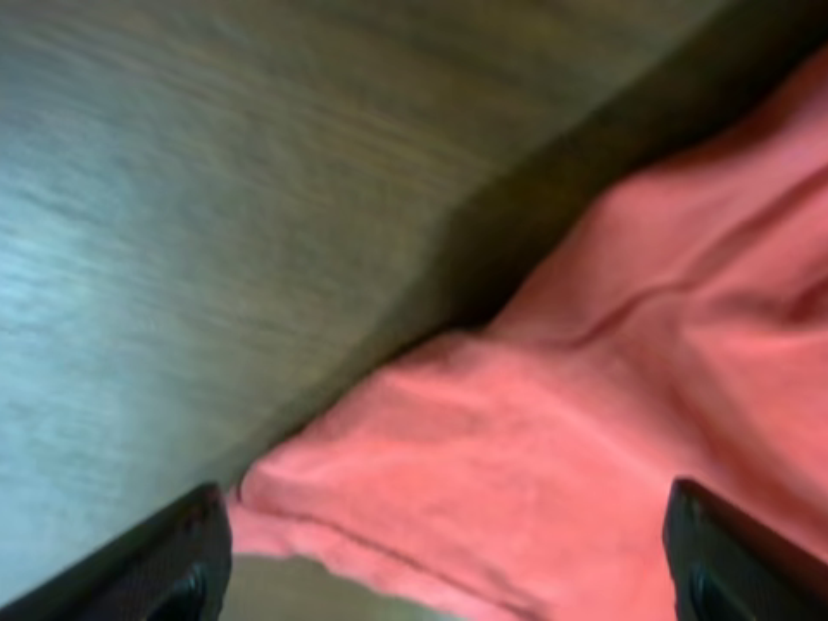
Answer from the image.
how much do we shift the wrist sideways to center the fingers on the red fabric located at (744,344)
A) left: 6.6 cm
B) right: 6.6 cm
B
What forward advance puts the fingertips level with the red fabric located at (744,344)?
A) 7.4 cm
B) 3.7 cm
B
